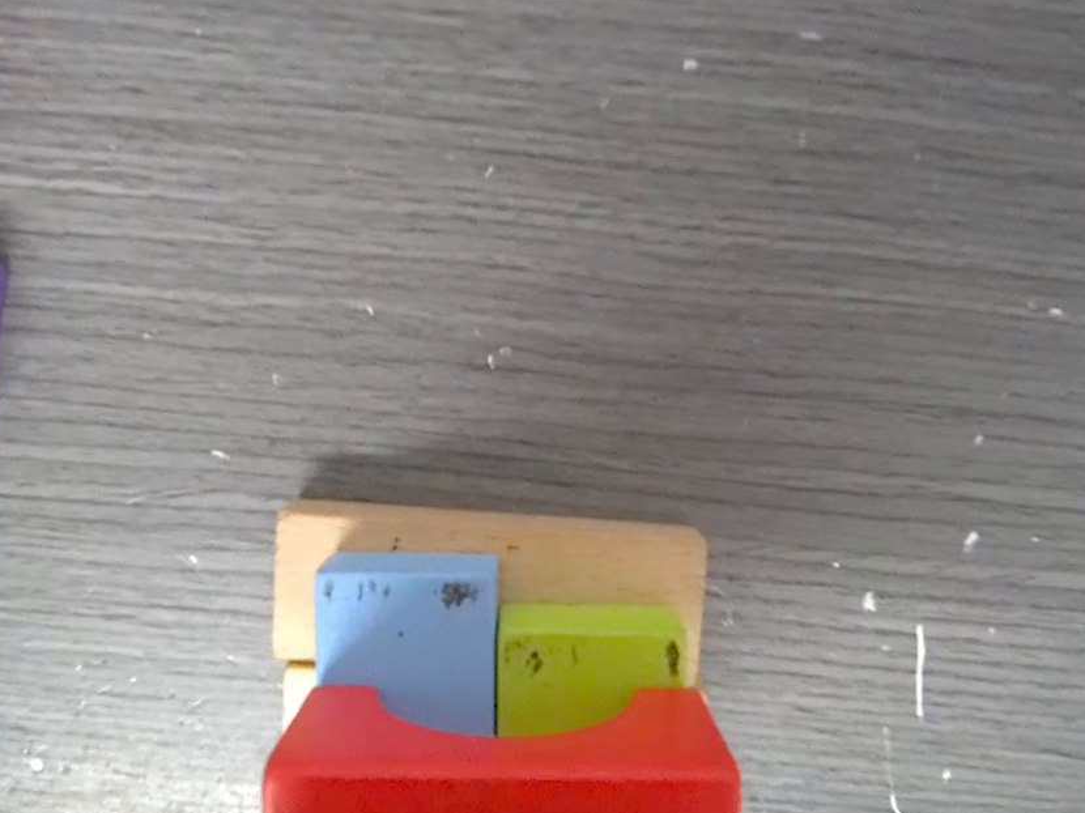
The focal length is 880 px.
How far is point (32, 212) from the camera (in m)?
0.16
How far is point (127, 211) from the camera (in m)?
0.16
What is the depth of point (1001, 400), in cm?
16.1
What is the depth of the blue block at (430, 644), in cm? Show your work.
Real span ≈ 2.8 cm
Edges: (316, 641), (495, 646)
Span in pixels = sqrt((495 - 316)^2 + (646 - 641)^2) = 179 px
Depth = focal length * real span / span in pixels = 880 * 2.8 / 179 = 13.8 cm
